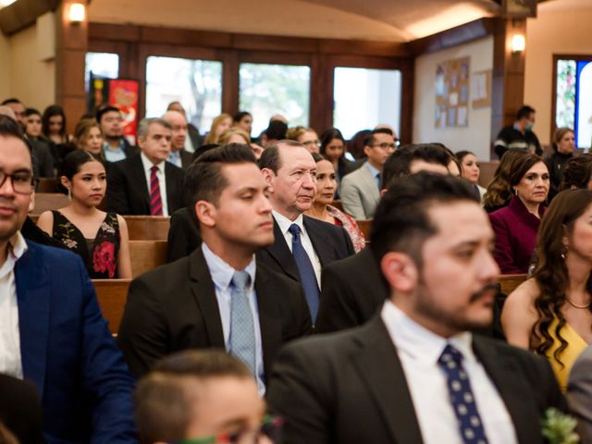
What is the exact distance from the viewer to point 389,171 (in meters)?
3.44

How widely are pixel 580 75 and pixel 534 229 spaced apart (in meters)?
9.14

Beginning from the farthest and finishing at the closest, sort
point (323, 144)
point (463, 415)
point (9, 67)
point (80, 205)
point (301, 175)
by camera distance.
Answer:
point (9, 67)
point (323, 144)
point (80, 205)
point (301, 175)
point (463, 415)

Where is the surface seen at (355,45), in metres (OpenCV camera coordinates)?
(0.89, -2.63, 15.02)

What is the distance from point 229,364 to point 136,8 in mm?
13034

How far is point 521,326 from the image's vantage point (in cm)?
330

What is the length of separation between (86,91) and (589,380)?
10820 millimetres

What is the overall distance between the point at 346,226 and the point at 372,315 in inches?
86.7

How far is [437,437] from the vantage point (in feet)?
6.06

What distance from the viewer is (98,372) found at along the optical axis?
2561 mm

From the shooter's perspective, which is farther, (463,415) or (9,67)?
(9,67)

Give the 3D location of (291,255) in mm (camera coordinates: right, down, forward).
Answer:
(-17, 135, 4027)

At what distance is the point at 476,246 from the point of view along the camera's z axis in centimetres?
188

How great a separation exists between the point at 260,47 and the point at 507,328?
11724 mm

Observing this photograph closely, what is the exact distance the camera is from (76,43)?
38.0 ft

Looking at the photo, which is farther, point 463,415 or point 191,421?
point 463,415

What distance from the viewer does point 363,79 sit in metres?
15.3

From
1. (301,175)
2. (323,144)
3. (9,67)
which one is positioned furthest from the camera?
(9,67)

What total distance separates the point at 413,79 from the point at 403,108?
18.7 inches

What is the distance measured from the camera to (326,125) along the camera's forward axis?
595 inches

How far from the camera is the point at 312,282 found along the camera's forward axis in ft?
13.4

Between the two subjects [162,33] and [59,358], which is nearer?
[59,358]

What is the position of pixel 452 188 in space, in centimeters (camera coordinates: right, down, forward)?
(31, -7, 200)
